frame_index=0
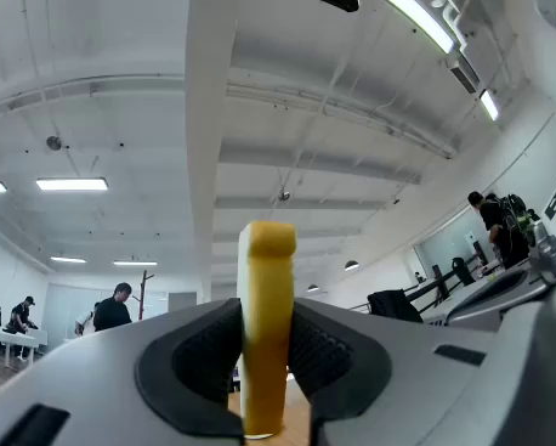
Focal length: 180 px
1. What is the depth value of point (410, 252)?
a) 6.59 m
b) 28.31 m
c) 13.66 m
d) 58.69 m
a
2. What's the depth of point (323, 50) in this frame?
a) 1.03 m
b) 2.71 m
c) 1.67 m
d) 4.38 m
c
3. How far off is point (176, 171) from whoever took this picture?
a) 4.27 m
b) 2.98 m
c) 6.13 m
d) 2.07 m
b
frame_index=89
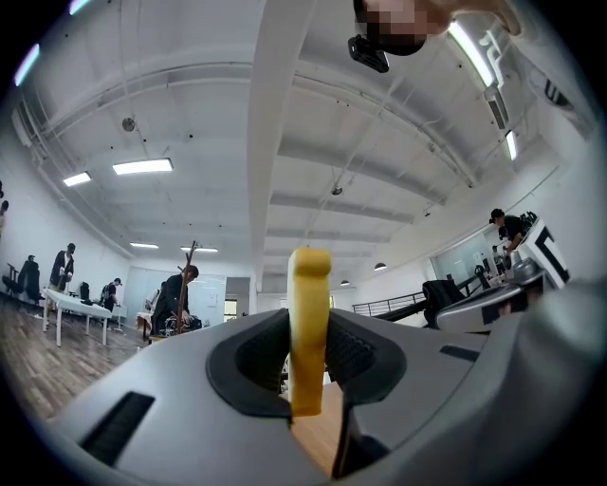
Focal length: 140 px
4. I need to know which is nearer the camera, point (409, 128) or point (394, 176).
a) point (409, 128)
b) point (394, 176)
a
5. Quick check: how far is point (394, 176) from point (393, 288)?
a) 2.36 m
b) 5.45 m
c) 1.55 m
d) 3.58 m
b
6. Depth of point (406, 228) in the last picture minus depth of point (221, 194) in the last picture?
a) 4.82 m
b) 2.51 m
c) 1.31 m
b
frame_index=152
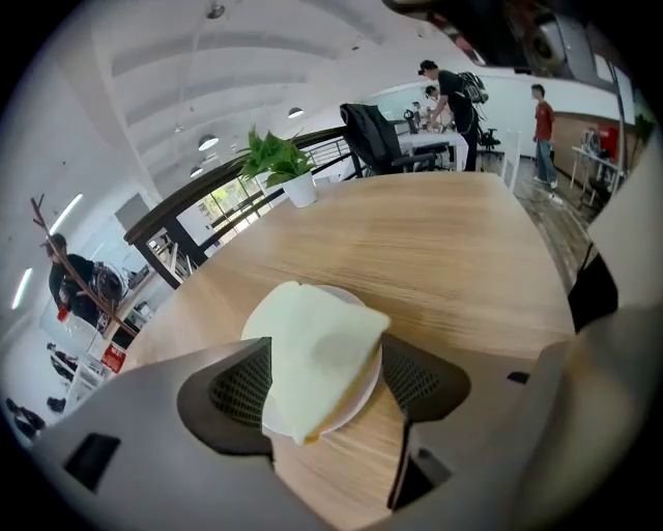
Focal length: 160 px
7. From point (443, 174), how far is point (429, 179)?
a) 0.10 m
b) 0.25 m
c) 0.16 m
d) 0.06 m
d
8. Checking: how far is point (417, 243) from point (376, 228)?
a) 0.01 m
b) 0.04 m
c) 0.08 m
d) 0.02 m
c
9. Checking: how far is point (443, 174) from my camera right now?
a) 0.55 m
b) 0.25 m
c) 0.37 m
c
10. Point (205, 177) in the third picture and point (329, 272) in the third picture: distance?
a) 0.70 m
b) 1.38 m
a
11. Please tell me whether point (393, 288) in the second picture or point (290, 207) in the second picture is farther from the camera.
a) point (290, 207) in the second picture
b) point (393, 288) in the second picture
b
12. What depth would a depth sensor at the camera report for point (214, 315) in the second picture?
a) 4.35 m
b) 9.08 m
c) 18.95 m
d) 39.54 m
a
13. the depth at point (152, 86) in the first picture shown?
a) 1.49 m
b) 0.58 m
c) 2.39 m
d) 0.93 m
a
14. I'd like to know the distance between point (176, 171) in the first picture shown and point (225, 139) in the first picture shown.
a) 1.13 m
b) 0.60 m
a
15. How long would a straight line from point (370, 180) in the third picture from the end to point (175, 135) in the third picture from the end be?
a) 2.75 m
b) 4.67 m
b
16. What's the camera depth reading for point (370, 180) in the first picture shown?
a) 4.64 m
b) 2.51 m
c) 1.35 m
a
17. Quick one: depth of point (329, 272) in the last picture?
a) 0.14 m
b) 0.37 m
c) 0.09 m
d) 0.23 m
d
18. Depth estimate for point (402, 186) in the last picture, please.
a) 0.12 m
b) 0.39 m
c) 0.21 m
b
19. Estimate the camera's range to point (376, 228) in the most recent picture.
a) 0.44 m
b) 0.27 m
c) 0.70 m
b
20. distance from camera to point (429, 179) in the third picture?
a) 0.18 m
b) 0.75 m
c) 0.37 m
c
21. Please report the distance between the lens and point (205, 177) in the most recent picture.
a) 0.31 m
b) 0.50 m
b
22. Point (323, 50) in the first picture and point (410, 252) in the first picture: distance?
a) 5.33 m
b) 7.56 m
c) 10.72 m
b
